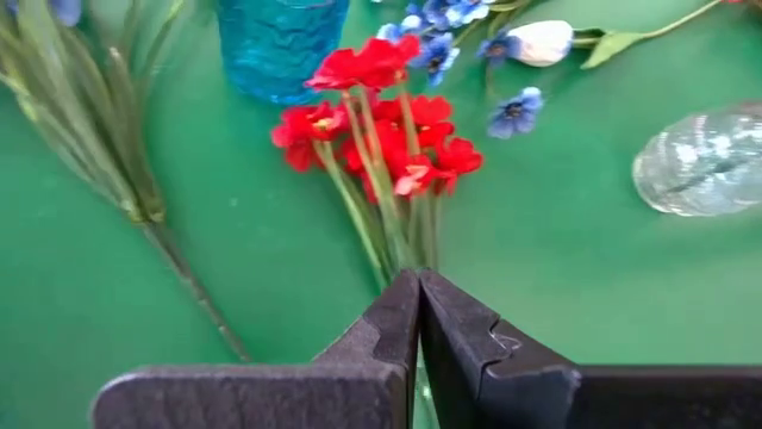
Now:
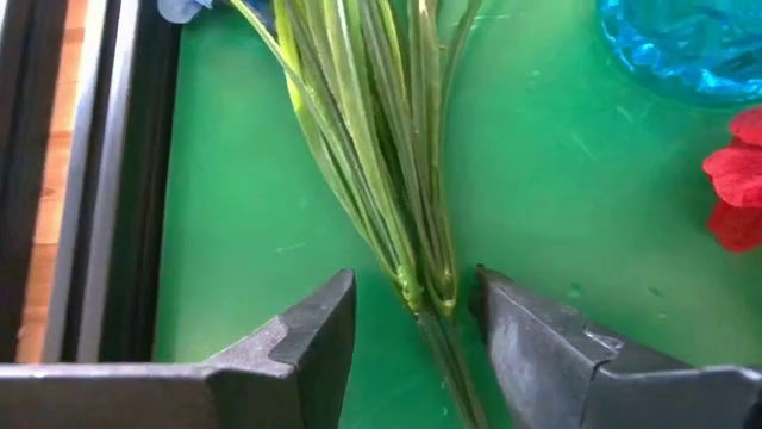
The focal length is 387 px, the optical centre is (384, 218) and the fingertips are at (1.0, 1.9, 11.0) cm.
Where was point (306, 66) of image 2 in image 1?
[37, 94]
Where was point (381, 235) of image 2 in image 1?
[109, 184]
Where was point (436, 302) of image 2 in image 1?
[150, 215]
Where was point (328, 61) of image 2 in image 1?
[53, 90]
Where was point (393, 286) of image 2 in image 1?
[121, 211]
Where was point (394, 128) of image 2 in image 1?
[107, 126]
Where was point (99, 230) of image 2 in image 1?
out of view
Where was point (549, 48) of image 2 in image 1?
[203, 84]
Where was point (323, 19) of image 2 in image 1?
[45, 68]
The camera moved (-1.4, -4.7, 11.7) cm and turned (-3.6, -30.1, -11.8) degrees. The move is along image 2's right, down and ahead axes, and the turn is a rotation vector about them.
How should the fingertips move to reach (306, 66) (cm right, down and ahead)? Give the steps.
Same point in image 1: (37, 94)
Lens distortion: small, but the shift is too small to rely on once the turn is undone
Depth by eye ~ 10.9 cm
Right of the camera = (x - centre x) * depth / focal length = (306 - 384) * 10.9 / 387 = -2.2 cm
Down from the camera = (y - centre y) * depth / focal length = (66 - 218) * 10.9 / 387 = -4.3 cm
Offset = (right, down, depth) - fingertips = (-2.2, -4.3, 10.9) - (1.0, 1.9, 11.0) = (-3.2, -6.2, -0.1) cm
Between the fingers? no
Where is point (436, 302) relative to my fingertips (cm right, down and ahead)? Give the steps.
Same point in image 1: (150, 215)
Lens distortion: small
Without the rotation = (150, 215) rotated by (3.6, 30.1, 11.8) degrees = (382, 171)
Shift in y = 171 - 302 = -131 px
Pixels from centre = 171 - 218 = -47 px
Depth = (focal length * move down - pixels from centre * move ahead) / shift = (387 * (-4.7) - (-47) * 11.7) / (-131) = (-1818.9 - (-549.9)) / (-131) = -1269 / (-131) = 9.7 cm
Right of the camera = (x - centre x) * depth / focal length = (436 - 384) * 9.7 / 387 = 1.3 cm
Down from the camera = (y - centre y) * depth / focal length = (302 - 218) * 9.7 / 387 = 2.1 cm
Offset = (right, down, depth) - fingertips = (1.3, 2.1, 9.7) - (1.0, 1.9, 11.0) = (0.3, 0.2, -1.3) cm
Between the fingers? yes
